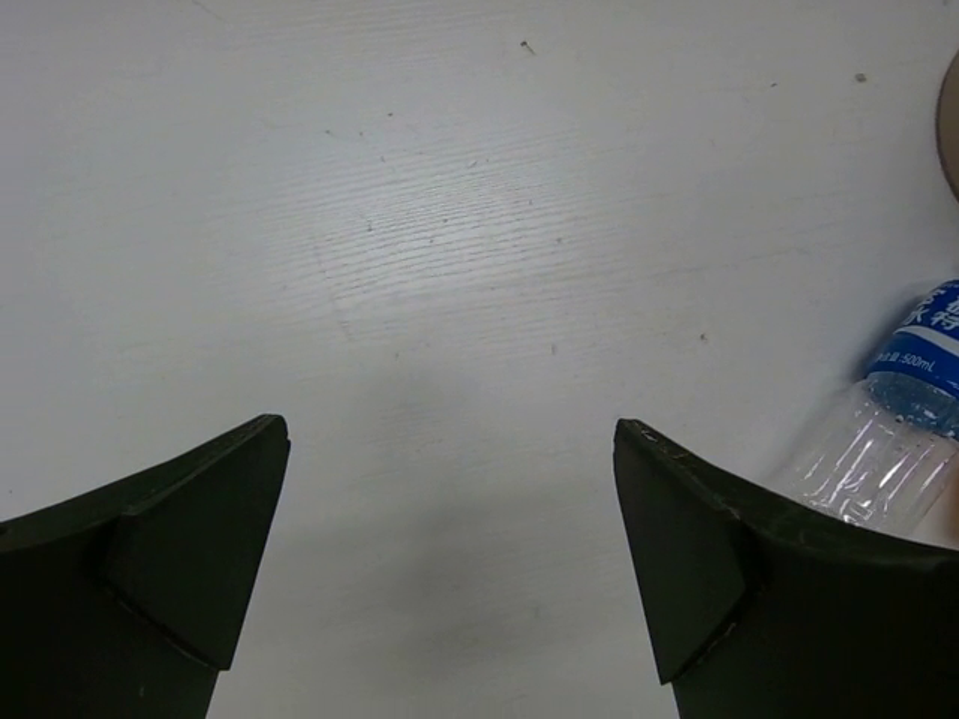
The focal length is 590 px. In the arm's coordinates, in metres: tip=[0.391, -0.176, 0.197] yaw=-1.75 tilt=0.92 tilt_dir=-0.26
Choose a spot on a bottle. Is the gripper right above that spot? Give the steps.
Bottle: at (874, 465)
Going straight down, the gripper lands at: (427, 405)
Offset right in the image ≈ 0.270 m
Offset up in the image ≈ -0.038 m
Image right, in the arm's axes = (cos(yaw), sin(yaw)) = (cos(-1.75), sin(-1.75)) = (-0.178, -0.984)
Image up, in the arm's axes = (-sin(yaw), cos(yaw)) = (0.984, -0.178)
Move = offset right × image right + offset up × image up = 0.270 × (-0.178, -0.984) + (-0.038) × (0.984, -0.178) = (-0.085, -0.259) m
Goal = tip + move = (0.391, -0.176) + (-0.085, -0.259) = (0.306, -0.435) m
Distance to move = √((-0.085)² + (-0.259)²) = 0.273 m
Lined up (within 0.02 m)? 0.273 ≥ 0.02, so no
